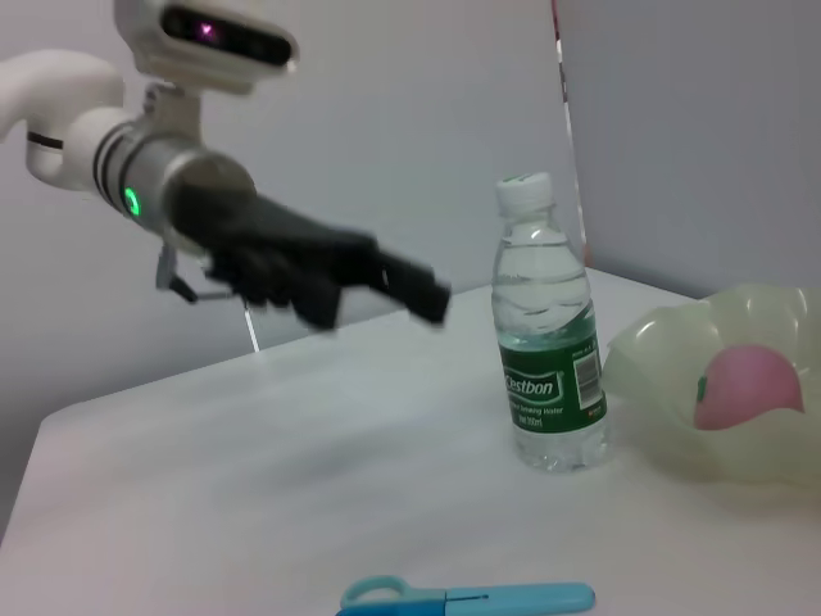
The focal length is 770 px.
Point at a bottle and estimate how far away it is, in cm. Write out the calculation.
Location: (548, 340)
Opposite edges: (520, 177), (569, 470)
Apparent span = √((569 - 520)² + (470 - 177)²) = 297 px
Real span ≈ 17.8 cm
Depth = focal length × real span / apparent span = 770 × 17.8 / 297 = 46.1 cm
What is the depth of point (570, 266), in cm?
44.9
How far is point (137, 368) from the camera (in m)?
0.83
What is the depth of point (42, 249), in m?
0.77
